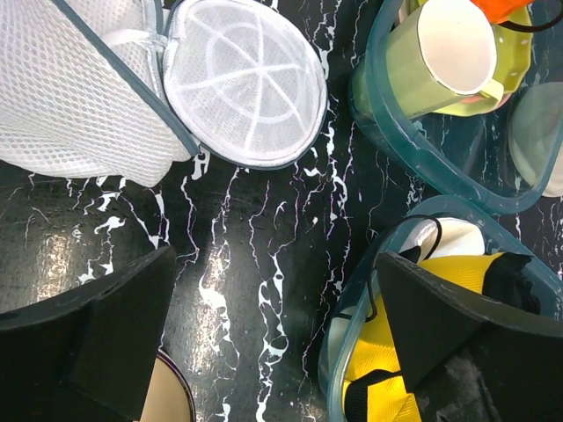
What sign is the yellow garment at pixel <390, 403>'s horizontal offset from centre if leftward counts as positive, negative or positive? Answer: negative
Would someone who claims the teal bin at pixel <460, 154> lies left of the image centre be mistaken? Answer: yes
